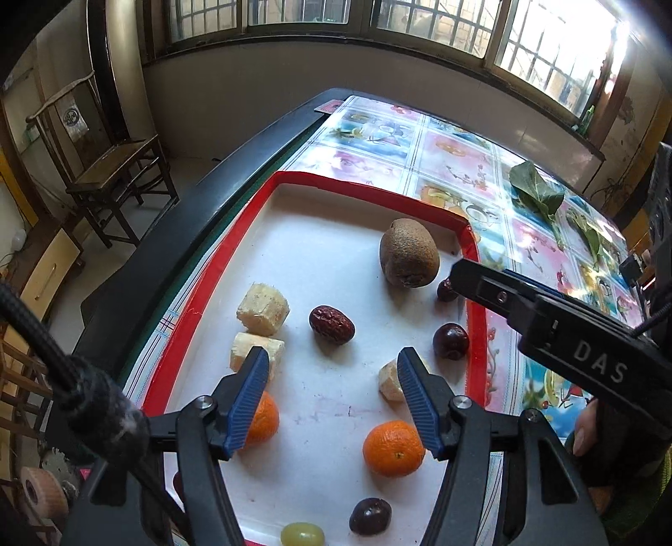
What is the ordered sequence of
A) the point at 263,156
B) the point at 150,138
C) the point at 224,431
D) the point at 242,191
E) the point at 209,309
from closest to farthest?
the point at 224,431 → the point at 209,309 → the point at 242,191 → the point at 263,156 → the point at 150,138

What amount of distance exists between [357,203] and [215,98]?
4.801 feet

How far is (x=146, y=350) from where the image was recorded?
0.526ft

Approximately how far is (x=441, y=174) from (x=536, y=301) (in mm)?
314

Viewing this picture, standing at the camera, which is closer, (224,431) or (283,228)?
(224,431)

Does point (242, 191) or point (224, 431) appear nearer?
point (224, 431)

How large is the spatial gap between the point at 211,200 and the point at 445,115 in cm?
115.4

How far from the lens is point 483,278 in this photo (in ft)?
0.348

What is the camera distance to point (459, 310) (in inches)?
7.91

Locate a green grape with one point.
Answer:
(302, 534)

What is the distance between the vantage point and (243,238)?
0.209 m

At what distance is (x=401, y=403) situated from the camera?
0.519ft

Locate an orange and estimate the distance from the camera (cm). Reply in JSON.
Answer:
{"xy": [262, 417], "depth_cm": 12.2}

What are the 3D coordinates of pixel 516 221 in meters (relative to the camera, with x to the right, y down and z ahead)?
(0.254, -0.086, 0.286)

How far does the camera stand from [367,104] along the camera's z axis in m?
0.405

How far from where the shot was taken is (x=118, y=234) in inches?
42.76

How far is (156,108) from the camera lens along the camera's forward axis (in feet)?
3.670

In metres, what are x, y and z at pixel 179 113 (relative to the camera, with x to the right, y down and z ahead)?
(-0.982, -1.089, 1.163)
